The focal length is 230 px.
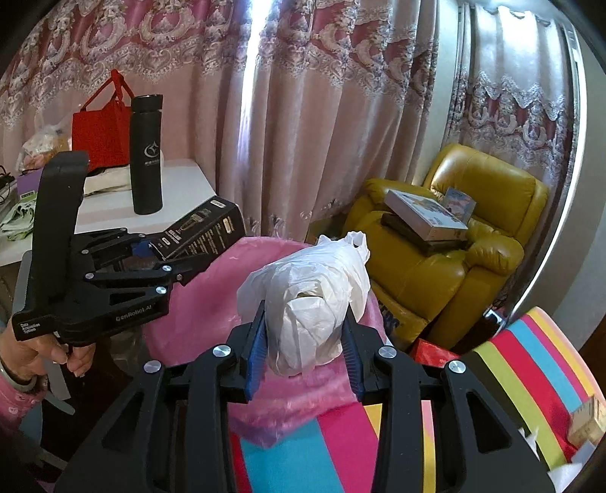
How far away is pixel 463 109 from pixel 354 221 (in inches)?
52.67

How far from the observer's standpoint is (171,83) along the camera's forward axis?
2.079ft

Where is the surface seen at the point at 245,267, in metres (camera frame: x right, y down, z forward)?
(-0.086, 0.024, 0.329)

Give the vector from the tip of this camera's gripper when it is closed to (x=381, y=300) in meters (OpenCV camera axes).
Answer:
(0.330, 0.180, 0.838)

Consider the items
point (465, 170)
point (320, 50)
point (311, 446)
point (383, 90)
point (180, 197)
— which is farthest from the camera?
point (465, 170)

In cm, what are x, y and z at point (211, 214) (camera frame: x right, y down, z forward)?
(-8.5, -3.3, 19.9)

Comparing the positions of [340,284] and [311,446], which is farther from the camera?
[311,446]

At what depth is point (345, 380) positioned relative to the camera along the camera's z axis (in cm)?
15.9

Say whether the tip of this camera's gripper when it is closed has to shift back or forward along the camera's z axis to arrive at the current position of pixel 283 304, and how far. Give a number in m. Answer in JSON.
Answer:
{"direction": "back", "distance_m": 0.029}

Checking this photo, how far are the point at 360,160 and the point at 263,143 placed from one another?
650 millimetres

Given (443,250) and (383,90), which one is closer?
(443,250)

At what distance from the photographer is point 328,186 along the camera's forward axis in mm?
1240

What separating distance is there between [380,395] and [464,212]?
1296 mm

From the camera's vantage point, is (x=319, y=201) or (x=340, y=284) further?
(x=319, y=201)

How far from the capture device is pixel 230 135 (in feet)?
2.478

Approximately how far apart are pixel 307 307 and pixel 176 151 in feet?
3.307

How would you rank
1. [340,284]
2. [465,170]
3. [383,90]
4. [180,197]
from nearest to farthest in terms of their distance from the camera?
[340,284] < [180,197] < [383,90] < [465,170]

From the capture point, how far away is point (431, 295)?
0.794 metres

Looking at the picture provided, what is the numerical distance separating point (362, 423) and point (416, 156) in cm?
155.2

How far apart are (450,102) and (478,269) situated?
1.374 metres

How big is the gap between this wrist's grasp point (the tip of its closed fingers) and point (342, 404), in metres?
0.094

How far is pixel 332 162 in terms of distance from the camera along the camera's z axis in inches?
45.55

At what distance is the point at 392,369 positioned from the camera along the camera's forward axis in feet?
0.212

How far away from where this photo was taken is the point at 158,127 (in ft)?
1.045

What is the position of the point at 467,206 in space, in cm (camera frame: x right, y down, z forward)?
(86.3, -23.9, 101.1)

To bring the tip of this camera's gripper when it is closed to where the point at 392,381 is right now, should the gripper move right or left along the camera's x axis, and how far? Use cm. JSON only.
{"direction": "right", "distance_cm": 2.5}

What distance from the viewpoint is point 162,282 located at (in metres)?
0.143
